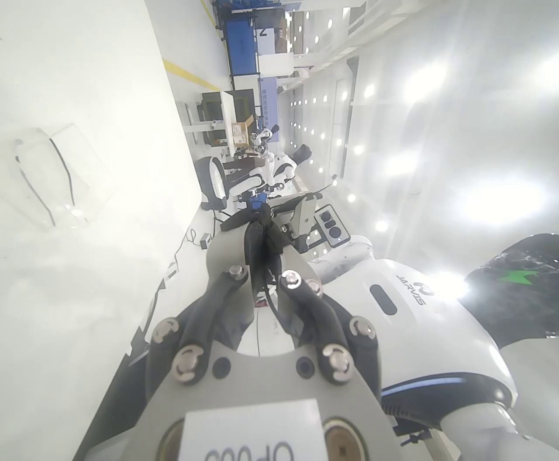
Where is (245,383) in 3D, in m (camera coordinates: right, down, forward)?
(-0.007, 0.045, 0.057)

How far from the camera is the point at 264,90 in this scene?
575.7 cm

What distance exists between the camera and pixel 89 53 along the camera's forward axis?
0.320 meters

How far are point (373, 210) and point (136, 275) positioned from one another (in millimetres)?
5615

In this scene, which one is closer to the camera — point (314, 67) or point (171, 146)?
point (171, 146)

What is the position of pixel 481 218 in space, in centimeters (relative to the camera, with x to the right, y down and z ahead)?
(338.7, -17.5, 311.1)

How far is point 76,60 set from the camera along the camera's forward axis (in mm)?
294

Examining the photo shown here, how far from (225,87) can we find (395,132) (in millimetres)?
4244

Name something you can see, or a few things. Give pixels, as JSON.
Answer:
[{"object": "clear bag", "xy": [47, 183]}]

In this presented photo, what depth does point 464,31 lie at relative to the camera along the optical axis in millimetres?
2962

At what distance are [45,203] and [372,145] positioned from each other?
580.0 centimetres

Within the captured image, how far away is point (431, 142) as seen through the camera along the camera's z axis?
361.7 cm

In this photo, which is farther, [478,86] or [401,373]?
[478,86]

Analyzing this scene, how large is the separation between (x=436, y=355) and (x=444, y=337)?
0.103ft

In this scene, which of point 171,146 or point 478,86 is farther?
point 478,86

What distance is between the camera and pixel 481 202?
3.073 metres

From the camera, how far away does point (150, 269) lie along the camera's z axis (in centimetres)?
41.9

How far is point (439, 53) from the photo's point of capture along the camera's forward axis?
3.302 m
